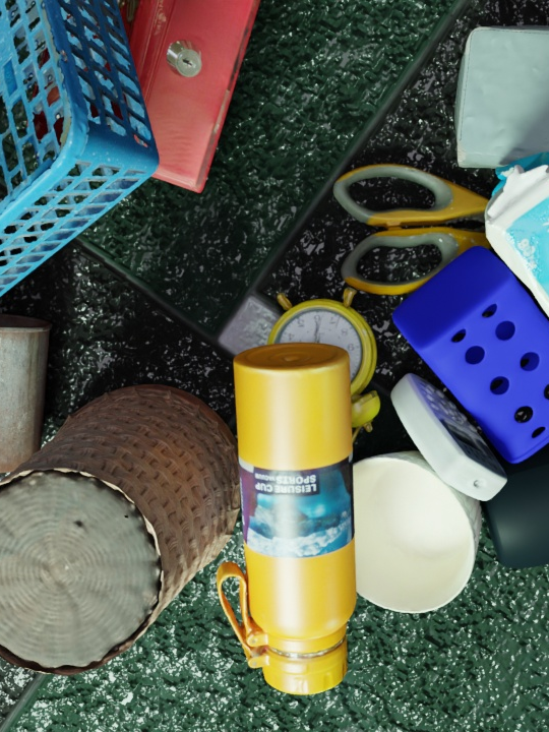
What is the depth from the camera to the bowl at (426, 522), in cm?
67.1
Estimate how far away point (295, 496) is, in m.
0.594
